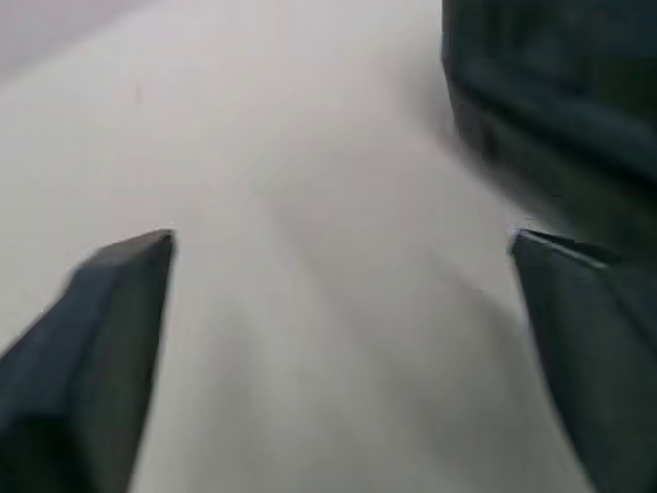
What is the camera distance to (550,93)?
0.449ft

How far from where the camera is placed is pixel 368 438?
0.403 feet

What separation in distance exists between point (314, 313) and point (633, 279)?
8.2cm

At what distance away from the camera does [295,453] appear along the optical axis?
0.12 meters

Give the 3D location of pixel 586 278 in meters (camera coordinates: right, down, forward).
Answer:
(0.036, 0.004, 0.081)

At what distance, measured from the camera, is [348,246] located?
0.518 ft

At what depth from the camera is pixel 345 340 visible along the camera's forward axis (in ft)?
0.46

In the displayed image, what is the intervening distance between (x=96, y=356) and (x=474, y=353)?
89mm

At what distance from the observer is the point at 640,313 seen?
7.1cm

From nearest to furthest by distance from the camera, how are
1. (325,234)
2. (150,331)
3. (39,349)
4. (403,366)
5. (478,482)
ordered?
(39,349)
(150,331)
(478,482)
(403,366)
(325,234)

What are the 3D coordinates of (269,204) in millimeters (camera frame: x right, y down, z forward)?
(-18, -13, 175)

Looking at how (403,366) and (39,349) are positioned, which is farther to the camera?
(403,366)

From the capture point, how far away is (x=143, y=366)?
0.273ft

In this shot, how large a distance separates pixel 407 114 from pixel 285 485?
0.392 feet

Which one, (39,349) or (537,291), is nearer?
(39,349)

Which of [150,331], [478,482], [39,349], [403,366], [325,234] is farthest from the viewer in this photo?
[325,234]

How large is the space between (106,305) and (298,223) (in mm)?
100

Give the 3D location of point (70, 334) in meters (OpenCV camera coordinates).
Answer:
(-0.030, 0.010, 0.066)

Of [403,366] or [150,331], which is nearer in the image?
[150,331]

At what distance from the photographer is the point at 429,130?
181mm

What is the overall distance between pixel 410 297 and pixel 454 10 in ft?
0.26

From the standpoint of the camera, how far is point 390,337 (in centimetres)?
13.7

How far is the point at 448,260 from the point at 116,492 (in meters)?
0.10
